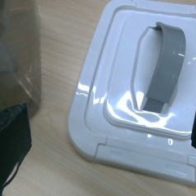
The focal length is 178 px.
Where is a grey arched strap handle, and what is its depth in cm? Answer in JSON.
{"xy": [166, 68], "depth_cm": 17.6}
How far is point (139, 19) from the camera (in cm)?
25.4
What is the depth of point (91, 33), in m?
0.26
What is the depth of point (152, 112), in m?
0.19
